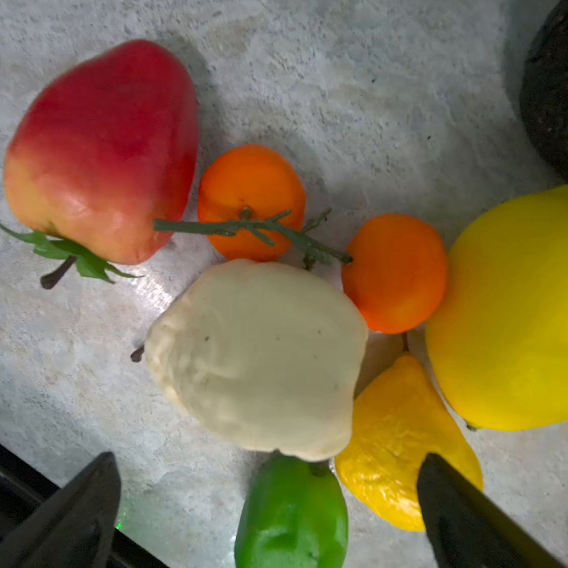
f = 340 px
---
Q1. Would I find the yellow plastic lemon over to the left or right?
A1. right

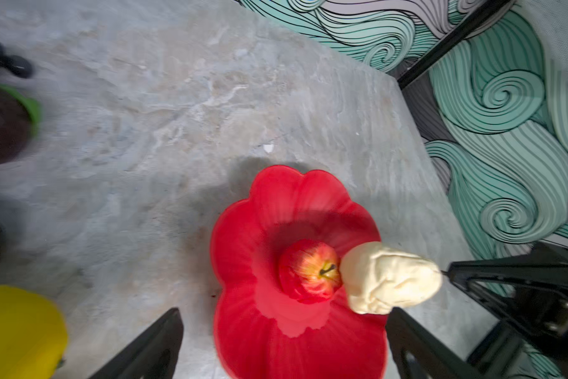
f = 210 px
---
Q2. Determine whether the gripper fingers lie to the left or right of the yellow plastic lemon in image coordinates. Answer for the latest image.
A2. right

